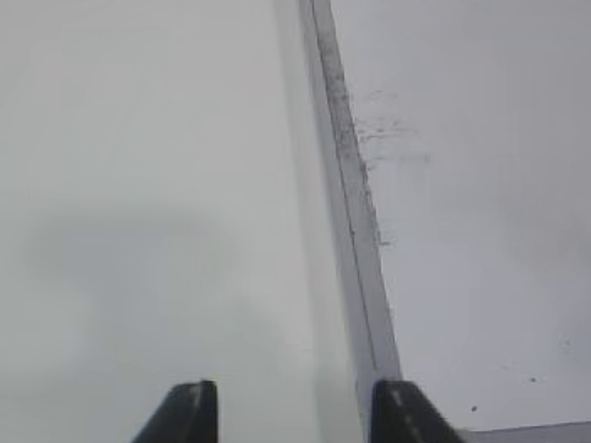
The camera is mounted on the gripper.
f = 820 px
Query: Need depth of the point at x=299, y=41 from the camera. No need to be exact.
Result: 48 cm.
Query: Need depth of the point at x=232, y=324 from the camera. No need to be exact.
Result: 36 cm.
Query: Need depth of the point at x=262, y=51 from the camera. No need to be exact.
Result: 48 cm.
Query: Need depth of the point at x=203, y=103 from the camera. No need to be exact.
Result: 45 cm.
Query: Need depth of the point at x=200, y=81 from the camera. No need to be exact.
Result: 47 cm.
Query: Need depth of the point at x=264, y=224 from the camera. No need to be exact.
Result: 40 cm.
